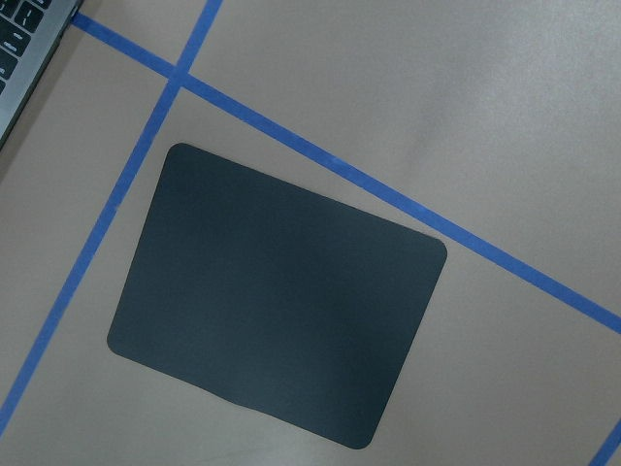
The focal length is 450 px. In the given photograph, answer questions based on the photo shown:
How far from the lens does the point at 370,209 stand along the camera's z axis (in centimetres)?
31.2

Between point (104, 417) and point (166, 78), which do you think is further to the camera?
point (104, 417)

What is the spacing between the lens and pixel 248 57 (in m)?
0.31

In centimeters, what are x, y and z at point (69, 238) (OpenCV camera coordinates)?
(-17.8, 0.5, 32.9)

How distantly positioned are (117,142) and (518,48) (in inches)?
11.11

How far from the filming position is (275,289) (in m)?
0.32

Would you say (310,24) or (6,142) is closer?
(310,24)

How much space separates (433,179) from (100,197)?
0.24 meters

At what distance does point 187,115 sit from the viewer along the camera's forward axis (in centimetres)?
31.5

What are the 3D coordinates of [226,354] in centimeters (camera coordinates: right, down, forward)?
(-6.2, 9.1, 32.9)

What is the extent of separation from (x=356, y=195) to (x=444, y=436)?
0.608ft

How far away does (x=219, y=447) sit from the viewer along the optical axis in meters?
0.34

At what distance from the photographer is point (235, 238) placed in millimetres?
320

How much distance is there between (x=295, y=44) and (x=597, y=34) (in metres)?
0.20

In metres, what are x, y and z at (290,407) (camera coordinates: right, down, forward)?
(-0.015, 0.129, 0.329)

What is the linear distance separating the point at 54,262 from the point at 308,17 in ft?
0.83

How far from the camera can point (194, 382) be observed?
0.33m

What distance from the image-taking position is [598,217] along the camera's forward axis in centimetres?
30.1

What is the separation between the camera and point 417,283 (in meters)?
0.31

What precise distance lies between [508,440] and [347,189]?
213 mm
